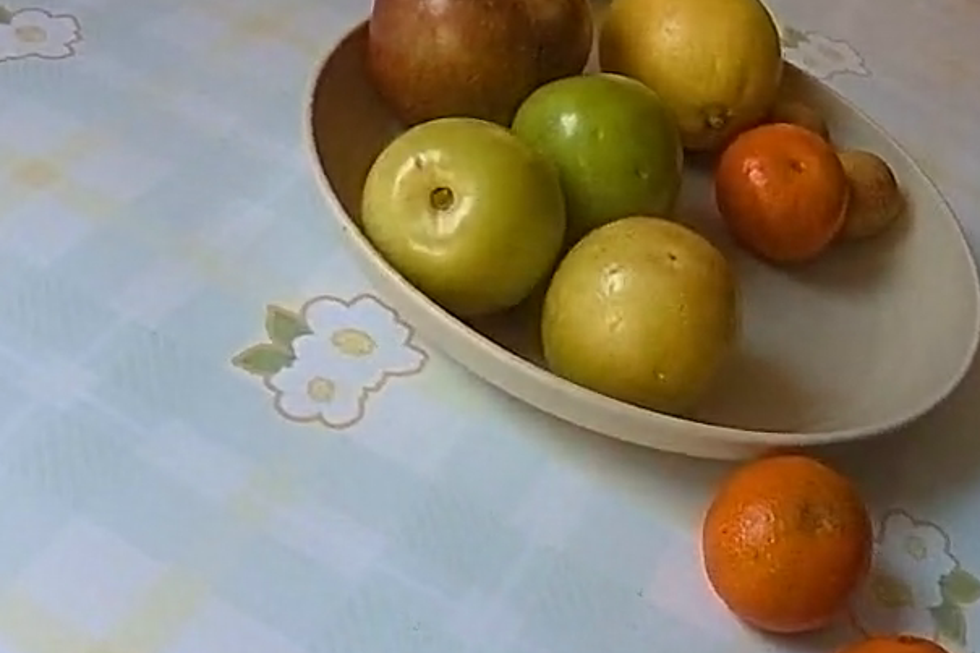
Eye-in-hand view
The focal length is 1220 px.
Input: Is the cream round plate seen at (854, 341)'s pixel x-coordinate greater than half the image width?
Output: yes
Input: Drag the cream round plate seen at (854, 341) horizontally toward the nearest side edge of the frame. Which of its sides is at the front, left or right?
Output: right
